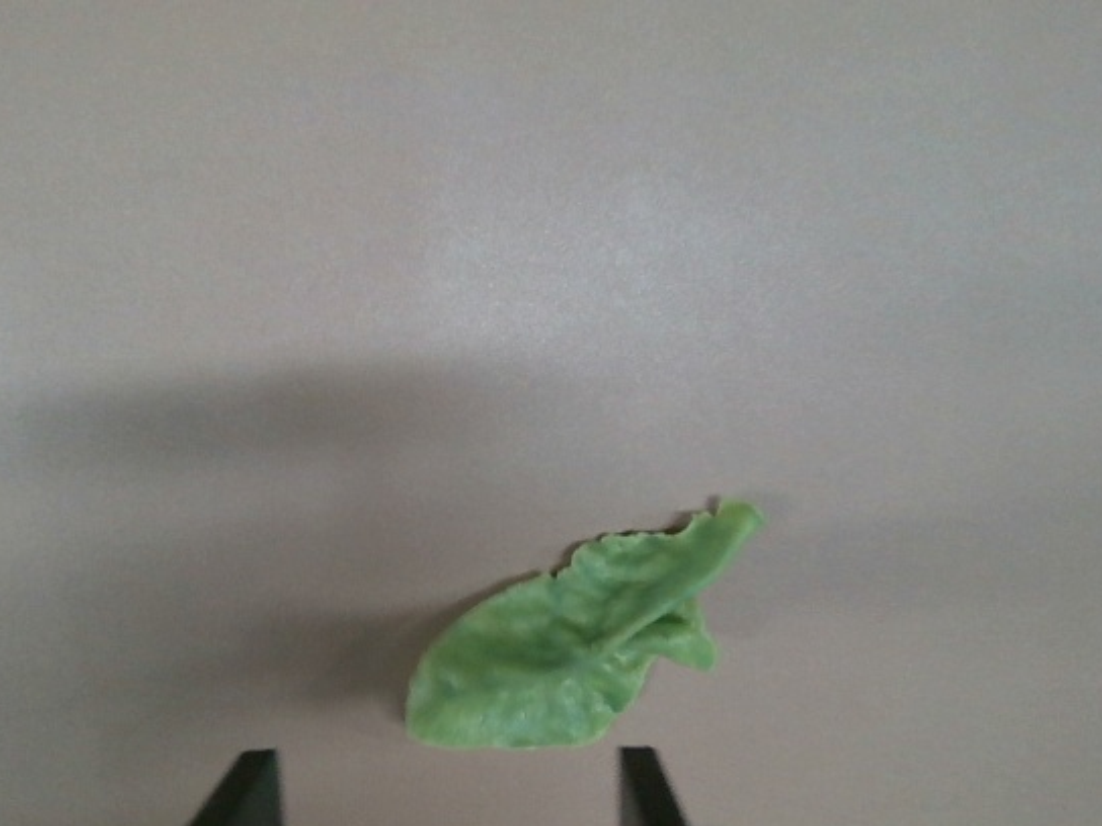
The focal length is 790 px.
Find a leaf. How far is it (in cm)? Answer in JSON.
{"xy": [568, 658], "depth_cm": 28.5}
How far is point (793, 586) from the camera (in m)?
0.29
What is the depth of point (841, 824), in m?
0.31
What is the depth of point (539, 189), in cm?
26.4
